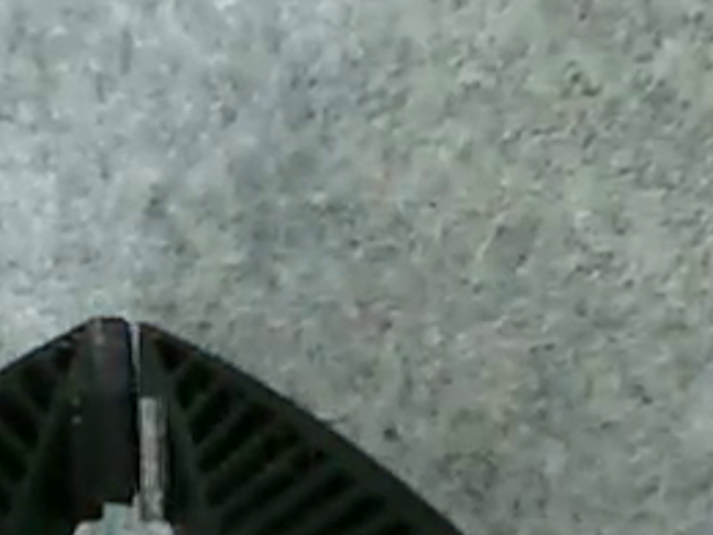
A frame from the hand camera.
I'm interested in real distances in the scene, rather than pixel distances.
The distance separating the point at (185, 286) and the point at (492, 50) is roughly 41 mm.
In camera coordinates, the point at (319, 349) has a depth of 137 mm.
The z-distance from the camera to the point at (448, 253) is 138 mm.
